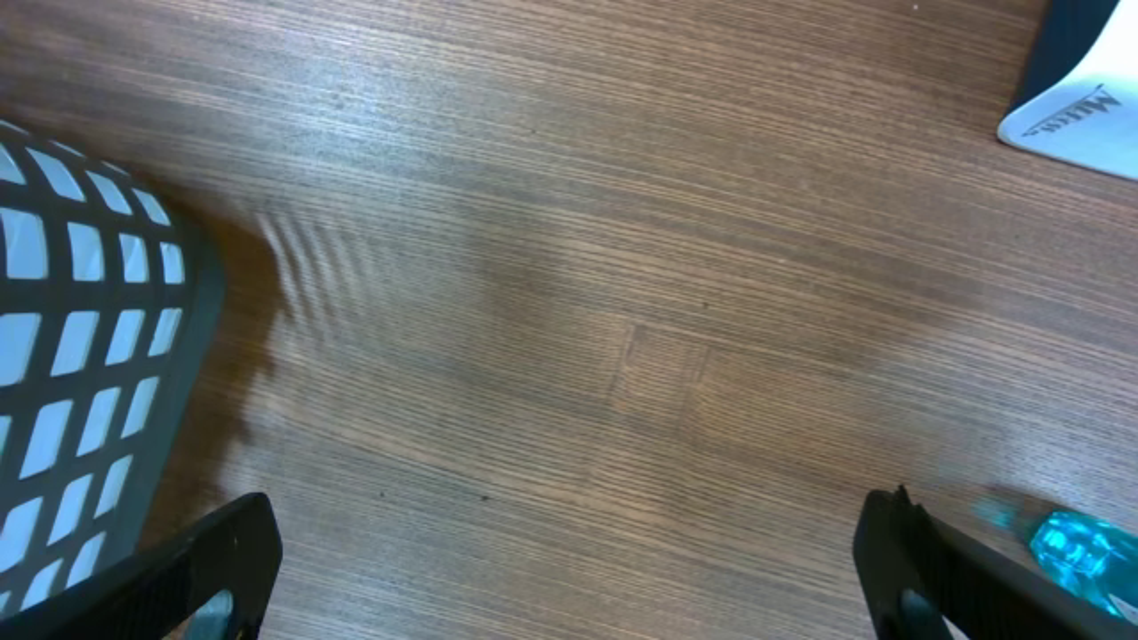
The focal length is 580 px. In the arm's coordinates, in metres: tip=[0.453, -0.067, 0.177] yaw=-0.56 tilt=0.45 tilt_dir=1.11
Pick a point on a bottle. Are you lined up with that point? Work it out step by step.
Bottle: pixel (1085, 550)
Spot straight below the gripper: (584, 387)
Gap right in the image ≈ 0.218 m
Gap up in the image ≈ -0.064 m
Image right, in the arm's axes = (cos(yaw), sin(yaw)) = (cos(-0.56), sin(-0.56)) = (0.847, -0.531)
Image up, in the arm's axes = (-sin(yaw), cos(yaw)) = (0.531, 0.847)
Move = gap right * image right + gap up * image up = 0.218 * (0.847, -0.531) + (-0.064) * (0.531, 0.847) = (0.151, -0.170) m
New position = tip + move = (0.453, -0.067) + (0.151, -0.170) = (0.604, -0.237) m
Length of the move = sqrt(0.151^2 + (-0.170)^2) = 0.227 m
Lined up (within 0.02 m)? 0.227 >= 0.02, so no
